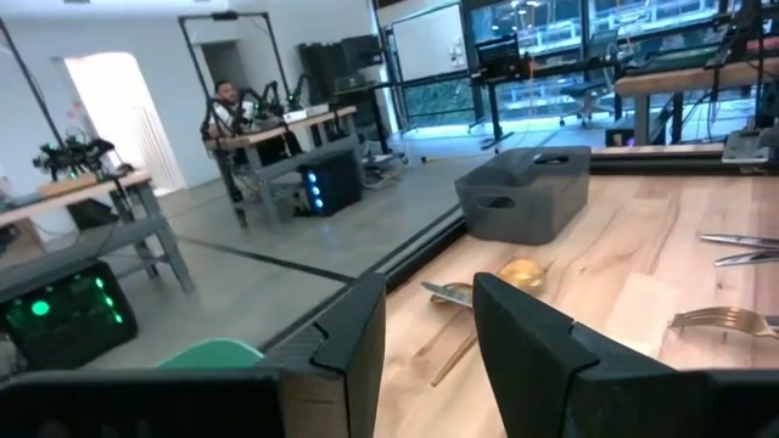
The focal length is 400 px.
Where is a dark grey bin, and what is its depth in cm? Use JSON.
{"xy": [523, 192], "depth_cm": 51.2}
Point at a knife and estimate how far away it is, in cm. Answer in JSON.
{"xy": [444, 292], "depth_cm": 41.3}
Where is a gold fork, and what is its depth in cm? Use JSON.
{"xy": [743, 320], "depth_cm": 29.7}
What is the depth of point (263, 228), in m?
3.671
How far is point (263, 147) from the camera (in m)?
3.356
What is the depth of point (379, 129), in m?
4.501
